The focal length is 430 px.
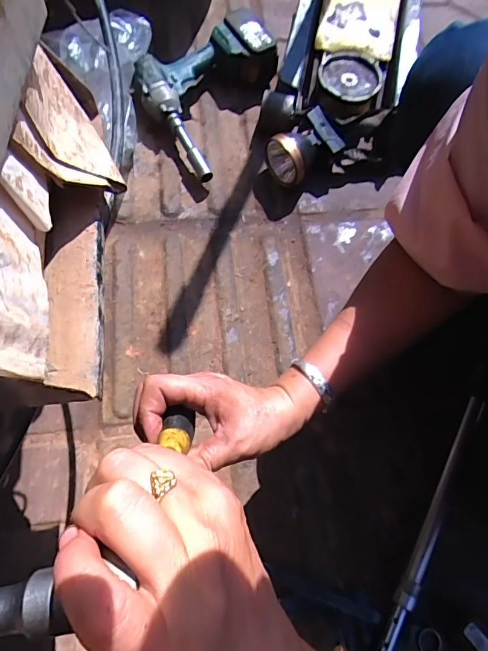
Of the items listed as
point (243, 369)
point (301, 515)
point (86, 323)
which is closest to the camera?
point (86, 323)

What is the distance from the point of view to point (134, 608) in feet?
0.406

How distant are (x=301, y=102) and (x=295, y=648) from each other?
78.3cm

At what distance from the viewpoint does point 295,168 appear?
68.0 centimetres

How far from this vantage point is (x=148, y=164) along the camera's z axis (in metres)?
0.725

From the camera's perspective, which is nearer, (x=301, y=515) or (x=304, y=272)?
(x=301, y=515)

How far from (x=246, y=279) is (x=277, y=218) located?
122 mm

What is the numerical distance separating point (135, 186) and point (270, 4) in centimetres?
54.5

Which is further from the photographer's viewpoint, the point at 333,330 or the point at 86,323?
the point at 333,330

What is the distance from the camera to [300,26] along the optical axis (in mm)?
761

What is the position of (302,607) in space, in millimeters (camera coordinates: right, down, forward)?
(65, 313, 476)

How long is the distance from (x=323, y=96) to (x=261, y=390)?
1.968 feet

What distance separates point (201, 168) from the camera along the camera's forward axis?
678 mm

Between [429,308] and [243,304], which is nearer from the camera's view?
[429,308]

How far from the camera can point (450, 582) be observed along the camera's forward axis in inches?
19.89

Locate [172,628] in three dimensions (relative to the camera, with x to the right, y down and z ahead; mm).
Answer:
(-22, 93, 132)

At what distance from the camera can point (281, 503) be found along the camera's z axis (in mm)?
537

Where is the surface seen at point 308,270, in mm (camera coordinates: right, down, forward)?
(99, -84, 659)

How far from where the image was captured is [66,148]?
0.761ft

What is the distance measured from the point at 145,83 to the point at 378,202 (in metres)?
0.430

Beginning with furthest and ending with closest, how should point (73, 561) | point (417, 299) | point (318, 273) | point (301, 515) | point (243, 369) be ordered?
point (318, 273), point (243, 369), point (301, 515), point (417, 299), point (73, 561)

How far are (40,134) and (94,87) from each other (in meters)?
0.376

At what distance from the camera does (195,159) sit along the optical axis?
2.258ft
